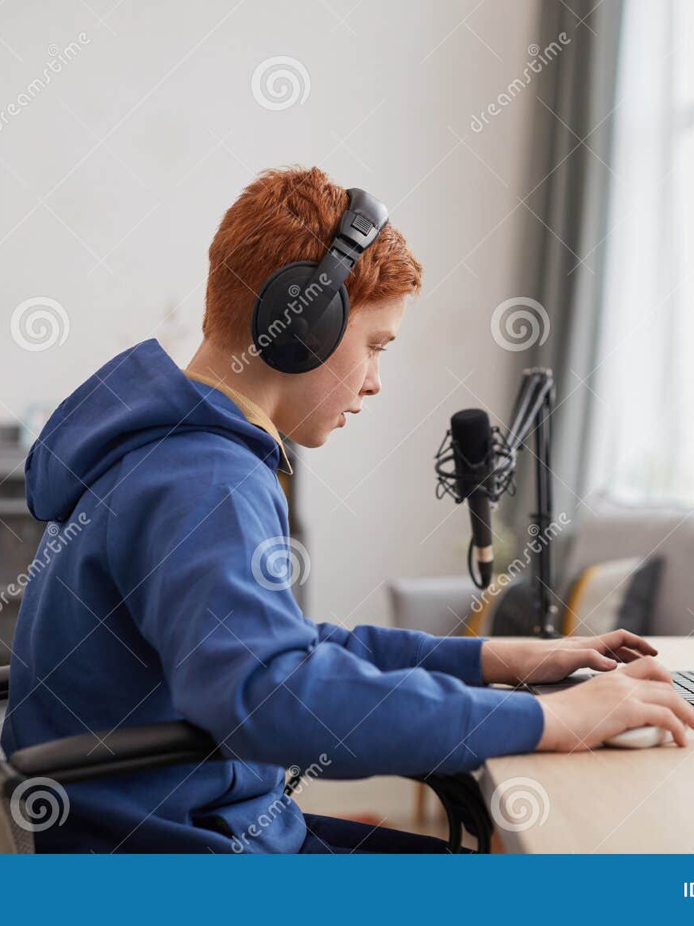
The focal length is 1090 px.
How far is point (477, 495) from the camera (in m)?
1.463
